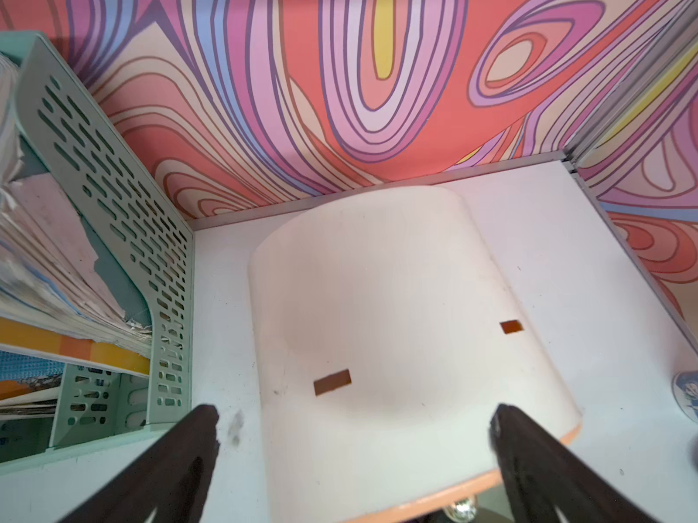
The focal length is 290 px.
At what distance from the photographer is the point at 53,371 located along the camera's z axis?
0.986 feet

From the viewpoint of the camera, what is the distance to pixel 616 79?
19.21 inches

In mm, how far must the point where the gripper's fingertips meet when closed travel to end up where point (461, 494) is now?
82

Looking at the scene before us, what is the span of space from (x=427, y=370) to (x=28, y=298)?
249 mm

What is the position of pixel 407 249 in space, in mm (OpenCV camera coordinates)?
(39, -8, 194)

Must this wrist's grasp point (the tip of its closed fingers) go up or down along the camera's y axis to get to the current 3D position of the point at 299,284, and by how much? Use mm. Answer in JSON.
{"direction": "up", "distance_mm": 36}

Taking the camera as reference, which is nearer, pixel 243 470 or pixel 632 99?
pixel 243 470

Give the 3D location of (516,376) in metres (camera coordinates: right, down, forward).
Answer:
(0.093, 0.059, 0.160)

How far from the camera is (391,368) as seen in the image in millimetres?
157

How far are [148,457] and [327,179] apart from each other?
0.473m

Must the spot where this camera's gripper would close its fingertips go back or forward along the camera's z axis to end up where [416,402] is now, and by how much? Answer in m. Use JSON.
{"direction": "forward", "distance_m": 0.053}

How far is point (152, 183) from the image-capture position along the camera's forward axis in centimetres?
35.7

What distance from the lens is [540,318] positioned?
438mm

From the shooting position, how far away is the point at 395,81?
393 millimetres

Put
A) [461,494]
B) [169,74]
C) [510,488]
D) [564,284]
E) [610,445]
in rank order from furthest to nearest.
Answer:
[564,284] > [610,445] > [169,74] > [461,494] > [510,488]

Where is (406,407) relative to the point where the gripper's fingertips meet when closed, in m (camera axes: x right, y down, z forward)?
(0.027, 0.020, 0.052)

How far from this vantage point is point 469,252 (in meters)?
0.202

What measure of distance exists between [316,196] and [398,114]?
0.191 metres

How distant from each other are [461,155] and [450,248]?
0.420m

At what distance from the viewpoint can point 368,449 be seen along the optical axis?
14.1 cm

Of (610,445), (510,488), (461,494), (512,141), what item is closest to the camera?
(510,488)

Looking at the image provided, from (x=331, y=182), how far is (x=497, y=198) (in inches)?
12.00

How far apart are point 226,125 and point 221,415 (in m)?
0.344

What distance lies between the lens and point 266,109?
38.2cm

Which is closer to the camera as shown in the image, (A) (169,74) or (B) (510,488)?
(B) (510,488)

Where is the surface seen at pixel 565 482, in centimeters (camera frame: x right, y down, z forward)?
(4.8, 4.6, 6.5)

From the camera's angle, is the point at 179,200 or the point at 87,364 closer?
the point at 87,364
